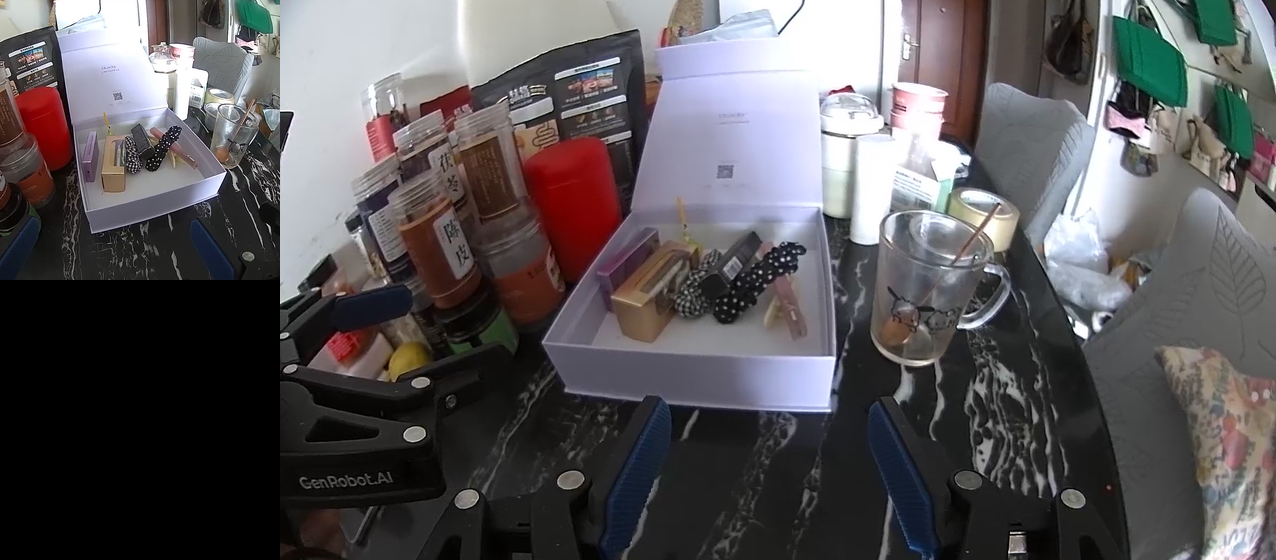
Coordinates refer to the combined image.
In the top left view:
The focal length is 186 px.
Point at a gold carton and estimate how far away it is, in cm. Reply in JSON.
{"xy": [113, 166], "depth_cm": 29.2}
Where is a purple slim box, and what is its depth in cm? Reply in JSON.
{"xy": [91, 156], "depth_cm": 30.7}
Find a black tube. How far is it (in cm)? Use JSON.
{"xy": [141, 141], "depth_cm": 34.1}
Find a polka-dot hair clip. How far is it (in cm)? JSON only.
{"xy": [163, 148], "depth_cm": 32.5}
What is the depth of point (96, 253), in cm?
23.8
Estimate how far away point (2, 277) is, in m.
0.061
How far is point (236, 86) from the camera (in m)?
0.533
